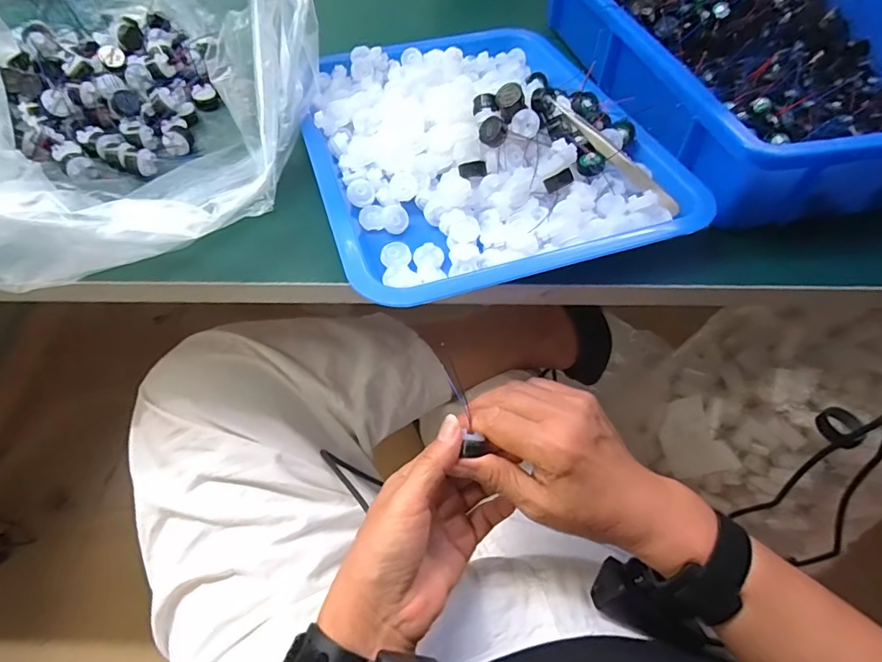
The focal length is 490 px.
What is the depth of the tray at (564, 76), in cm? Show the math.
Endpoints: (345, 276), (700, 179)
Physical size ~ 29.9 cm
Size in the image = sqrt((700 - 345)**2 + (276 - 179)**2) = 368 px
Depth = focal length * physical size / size in the image = 490 * 29.9 / 368 = 39.8 cm
